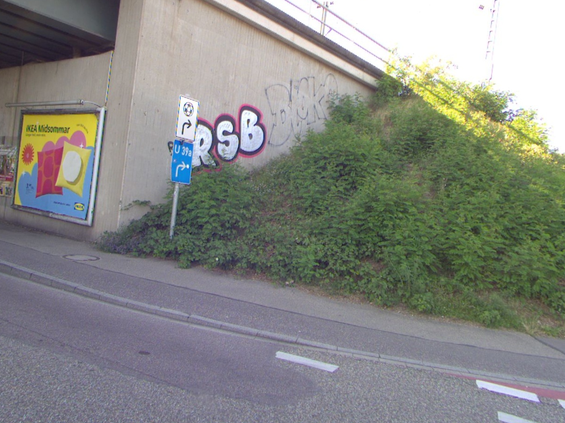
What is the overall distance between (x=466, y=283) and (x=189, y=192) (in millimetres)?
6537

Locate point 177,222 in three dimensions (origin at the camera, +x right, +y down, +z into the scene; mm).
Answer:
(-2410, 255, 10439)

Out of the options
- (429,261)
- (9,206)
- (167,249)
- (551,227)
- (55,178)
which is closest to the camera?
(429,261)

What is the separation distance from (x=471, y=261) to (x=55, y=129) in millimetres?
10231

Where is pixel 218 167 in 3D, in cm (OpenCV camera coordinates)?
(-166, -108, 1169)

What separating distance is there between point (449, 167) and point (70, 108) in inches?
370

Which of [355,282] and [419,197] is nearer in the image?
[355,282]

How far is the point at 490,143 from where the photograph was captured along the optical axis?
1241 cm

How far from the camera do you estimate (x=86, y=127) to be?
1091cm

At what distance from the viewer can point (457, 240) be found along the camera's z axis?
28.5ft

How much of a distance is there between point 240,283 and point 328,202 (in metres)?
3.81

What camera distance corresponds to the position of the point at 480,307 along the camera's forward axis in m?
8.11

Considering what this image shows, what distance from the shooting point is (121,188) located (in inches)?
404

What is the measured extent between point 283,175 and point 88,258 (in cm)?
575

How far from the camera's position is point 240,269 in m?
8.87

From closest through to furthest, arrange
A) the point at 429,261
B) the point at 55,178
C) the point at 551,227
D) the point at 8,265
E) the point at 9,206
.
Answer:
the point at 8,265 → the point at 429,261 → the point at 551,227 → the point at 55,178 → the point at 9,206

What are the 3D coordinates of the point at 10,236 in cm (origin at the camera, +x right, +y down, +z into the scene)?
(-627, 57, 1009)

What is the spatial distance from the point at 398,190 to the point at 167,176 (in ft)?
17.7

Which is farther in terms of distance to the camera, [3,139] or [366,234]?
[3,139]

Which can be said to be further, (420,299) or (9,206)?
(9,206)

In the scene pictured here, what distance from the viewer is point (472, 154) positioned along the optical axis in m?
11.2

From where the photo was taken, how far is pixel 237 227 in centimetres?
1028

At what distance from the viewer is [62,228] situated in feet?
37.4
